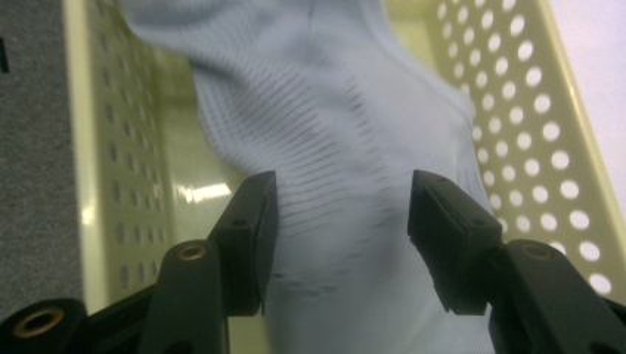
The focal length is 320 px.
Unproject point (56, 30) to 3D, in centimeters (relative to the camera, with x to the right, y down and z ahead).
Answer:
(-65.6, -37.7, 81.4)

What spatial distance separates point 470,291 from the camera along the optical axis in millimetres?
70

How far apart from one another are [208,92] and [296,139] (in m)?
0.039

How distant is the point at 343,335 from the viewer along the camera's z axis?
0.524ft

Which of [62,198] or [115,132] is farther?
[62,198]

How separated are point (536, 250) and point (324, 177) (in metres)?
0.079

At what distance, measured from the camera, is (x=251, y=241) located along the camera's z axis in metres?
0.070

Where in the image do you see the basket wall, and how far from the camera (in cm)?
[532, 133], 17.2 cm

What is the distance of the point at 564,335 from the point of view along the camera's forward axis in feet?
0.149

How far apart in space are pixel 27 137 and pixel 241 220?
959mm

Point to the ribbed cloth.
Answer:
(332, 111)

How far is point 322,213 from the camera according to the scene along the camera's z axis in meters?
0.131

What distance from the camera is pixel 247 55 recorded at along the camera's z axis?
0.418 ft

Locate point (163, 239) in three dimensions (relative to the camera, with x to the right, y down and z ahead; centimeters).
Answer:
(-7.6, 3.2, 16.1)

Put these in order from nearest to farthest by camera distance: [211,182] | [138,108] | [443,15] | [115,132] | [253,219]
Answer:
[253,219], [115,132], [138,108], [211,182], [443,15]

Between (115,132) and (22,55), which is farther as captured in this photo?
(22,55)

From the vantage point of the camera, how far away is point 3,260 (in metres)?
0.713

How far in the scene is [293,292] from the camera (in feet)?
0.501

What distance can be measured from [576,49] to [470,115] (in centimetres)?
15.7
